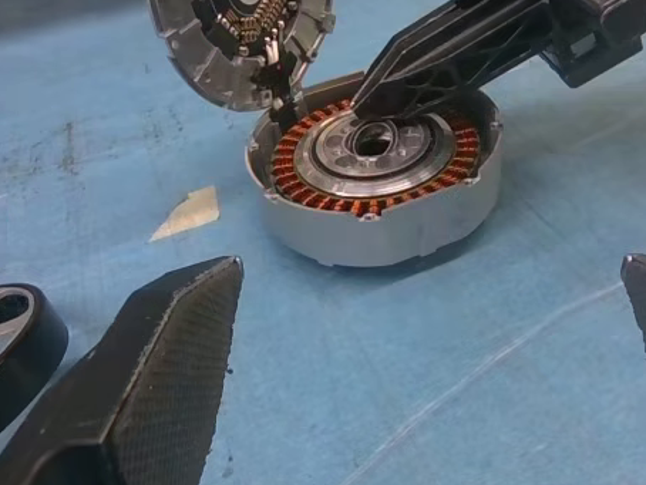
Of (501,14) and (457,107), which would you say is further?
(457,107)

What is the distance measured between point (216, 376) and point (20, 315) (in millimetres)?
108

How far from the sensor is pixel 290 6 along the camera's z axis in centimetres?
20.5

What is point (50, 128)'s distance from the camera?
1.066ft

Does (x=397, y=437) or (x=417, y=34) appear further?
(x=417, y=34)

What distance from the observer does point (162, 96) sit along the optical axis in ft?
1.079

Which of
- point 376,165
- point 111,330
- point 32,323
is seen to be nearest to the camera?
point 111,330

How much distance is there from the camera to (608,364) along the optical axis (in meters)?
0.150

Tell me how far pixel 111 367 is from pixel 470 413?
10.6 cm

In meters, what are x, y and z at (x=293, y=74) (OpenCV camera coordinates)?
(-0.011, -0.065, 0.217)

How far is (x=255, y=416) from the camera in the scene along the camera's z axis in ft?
0.532

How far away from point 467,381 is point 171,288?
10.0cm

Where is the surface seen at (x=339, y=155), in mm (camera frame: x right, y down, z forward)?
(6, -30, 198)

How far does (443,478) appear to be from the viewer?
0.138 m

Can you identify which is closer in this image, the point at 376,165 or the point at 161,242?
the point at 376,165

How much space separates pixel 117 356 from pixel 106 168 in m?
0.229

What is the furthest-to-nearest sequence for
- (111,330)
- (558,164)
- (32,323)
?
1. (558,164)
2. (32,323)
3. (111,330)

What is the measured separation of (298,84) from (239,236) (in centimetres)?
6.4

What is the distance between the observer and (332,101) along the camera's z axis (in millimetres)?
225

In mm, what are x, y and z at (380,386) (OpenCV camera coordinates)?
(16, 41, 161)

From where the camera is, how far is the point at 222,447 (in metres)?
0.157

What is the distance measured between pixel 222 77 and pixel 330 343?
9.8cm

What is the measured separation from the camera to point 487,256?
0.189 m
